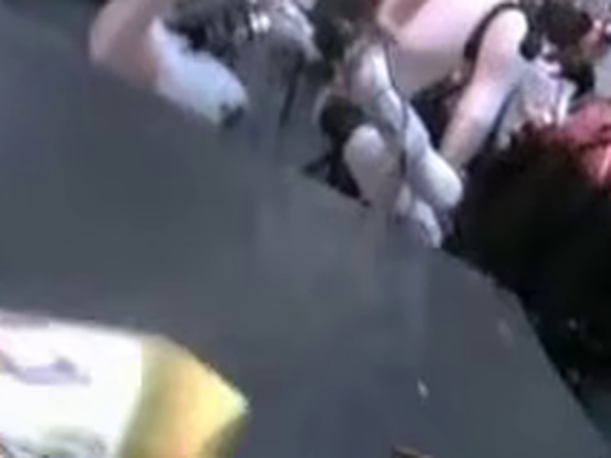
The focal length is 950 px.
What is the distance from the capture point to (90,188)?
1.597 feet

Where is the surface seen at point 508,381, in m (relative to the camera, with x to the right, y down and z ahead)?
(0.150, 0.115, 0.734)

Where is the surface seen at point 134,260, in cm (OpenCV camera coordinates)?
(-8.6, 1.6, 46.2)

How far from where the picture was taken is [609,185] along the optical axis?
9.706 ft

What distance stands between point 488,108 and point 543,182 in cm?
102.9

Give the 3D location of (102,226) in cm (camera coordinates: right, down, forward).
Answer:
(-10.2, -0.2, 46.6)

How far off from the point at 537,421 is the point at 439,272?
17.8cm

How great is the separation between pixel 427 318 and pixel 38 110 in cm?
33.5

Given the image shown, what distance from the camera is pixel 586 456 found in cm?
72.3

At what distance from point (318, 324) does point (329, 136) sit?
1.763m

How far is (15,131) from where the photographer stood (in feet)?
1.565

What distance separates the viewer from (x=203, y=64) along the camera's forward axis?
299.8 cm

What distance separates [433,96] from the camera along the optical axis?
86.04 inches

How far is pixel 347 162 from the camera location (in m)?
2.240

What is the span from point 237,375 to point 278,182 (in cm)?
28.5

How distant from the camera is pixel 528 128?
3.045 meters

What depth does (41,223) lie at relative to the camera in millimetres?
425
